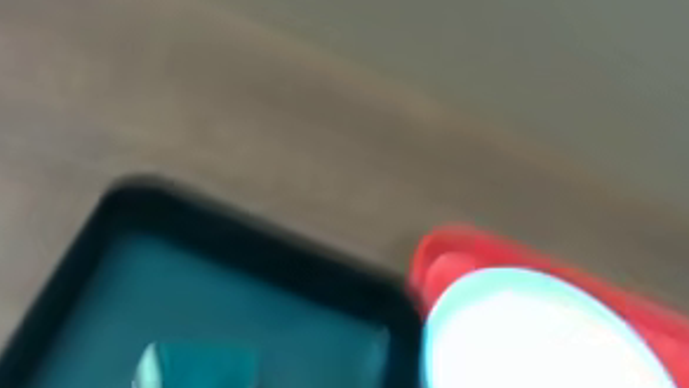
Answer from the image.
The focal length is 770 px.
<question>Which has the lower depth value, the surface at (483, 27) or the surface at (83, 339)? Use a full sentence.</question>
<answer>Of the surface at (483, 27) and the surface at (83, 339), nearest the camera position is the surface at (83, 339).</answer>
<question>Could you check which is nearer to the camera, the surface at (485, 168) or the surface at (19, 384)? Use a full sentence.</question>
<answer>The nearer to the camera, of the surface at (485, 168) and the surface at (19, 384), is the surface at (19, 384).</answer>
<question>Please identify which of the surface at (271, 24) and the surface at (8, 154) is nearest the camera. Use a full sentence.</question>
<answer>Weighing the surface at (271, 24) against the surface at (8, 154) for camera distance, the nearer is the surface at (8, 154).</answer>
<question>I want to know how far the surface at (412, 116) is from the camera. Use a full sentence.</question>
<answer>The depth of the surface at (412, 116) is 64.4 cm.</answer>
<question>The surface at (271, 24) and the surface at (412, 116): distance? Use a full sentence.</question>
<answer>The straight-line distance between the surface at (271, 24) and the surface at (412, 116) is 14.2 cm.</answer>
